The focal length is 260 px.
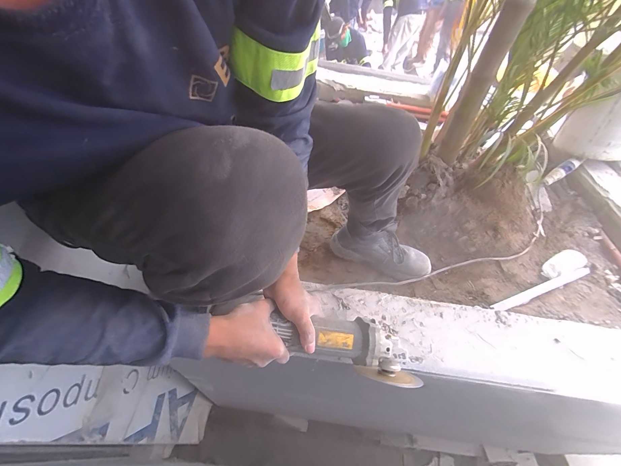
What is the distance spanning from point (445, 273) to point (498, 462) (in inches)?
47.08

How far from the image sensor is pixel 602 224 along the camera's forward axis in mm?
1014

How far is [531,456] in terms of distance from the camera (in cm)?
136.6

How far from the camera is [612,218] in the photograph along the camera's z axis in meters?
1.01

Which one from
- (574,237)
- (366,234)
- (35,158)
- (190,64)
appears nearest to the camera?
(35,158)

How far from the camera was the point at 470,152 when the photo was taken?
1.03m

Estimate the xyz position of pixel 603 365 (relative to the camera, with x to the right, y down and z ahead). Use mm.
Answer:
(637, 287, 568)

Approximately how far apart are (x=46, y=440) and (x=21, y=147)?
65.7 centimetres

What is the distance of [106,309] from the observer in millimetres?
280

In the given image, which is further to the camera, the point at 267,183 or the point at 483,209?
the point at 483,209

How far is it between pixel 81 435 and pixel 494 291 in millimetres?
1121

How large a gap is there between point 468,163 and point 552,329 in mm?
662

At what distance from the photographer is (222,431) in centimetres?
124.3

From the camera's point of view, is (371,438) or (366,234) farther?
(371,438)

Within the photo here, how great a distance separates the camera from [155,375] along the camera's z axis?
82.0 cm

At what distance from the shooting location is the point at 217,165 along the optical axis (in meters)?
0.16

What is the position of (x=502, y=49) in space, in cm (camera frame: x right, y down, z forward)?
(47.3, -45.4, 64.6)

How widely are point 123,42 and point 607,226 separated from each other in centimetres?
152.6

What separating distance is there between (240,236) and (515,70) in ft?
3.26

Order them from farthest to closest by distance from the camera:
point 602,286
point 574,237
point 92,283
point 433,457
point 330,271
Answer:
1. point 433,457
2. point 574,237
3. point 602,286
4. point 330,271
5. point 92,283

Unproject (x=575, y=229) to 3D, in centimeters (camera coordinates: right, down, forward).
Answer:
(106.1, -1.5, 104.6)

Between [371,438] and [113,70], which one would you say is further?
[371,438]

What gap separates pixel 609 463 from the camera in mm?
1217
